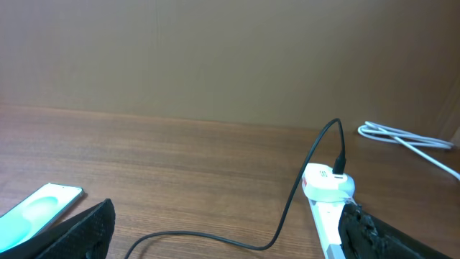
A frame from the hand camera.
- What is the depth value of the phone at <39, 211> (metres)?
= 0.317
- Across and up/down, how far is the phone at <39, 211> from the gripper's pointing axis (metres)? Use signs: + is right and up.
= (-0.260, -0.164)
